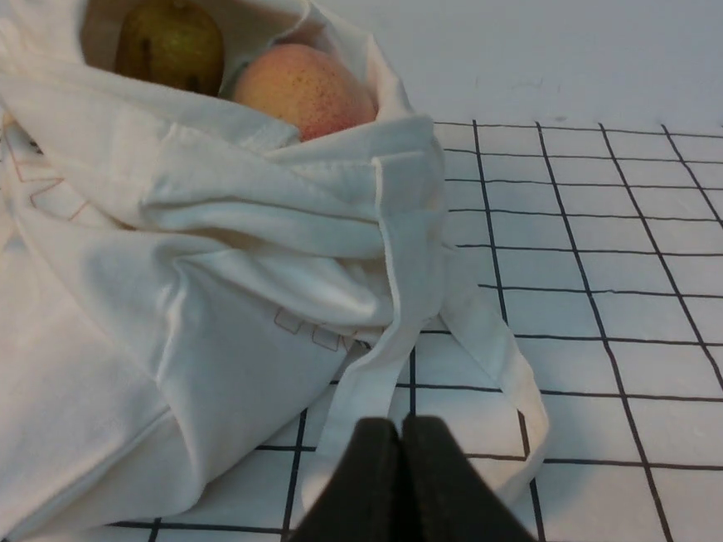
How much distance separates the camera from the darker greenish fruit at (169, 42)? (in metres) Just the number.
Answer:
0.332
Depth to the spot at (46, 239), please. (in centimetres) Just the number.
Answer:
23.2
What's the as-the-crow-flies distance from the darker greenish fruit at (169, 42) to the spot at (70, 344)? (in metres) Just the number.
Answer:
0.158
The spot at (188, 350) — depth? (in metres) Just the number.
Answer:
0.234
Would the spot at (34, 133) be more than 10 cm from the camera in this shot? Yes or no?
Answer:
yes
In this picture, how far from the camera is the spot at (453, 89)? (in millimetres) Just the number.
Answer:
559
